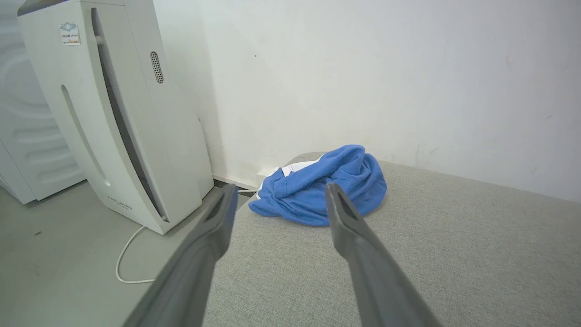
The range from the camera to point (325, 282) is 25 centimeters.
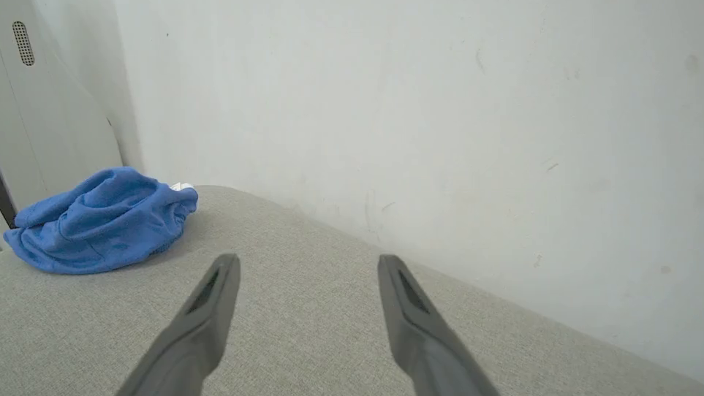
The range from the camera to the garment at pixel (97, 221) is 32 centimeters.
